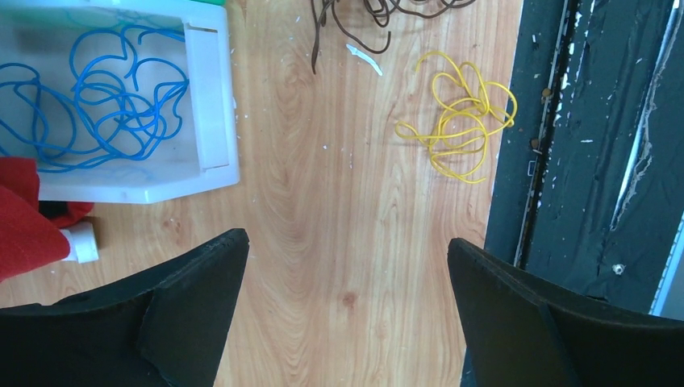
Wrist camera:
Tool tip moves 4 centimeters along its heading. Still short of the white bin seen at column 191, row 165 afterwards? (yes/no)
Yes.

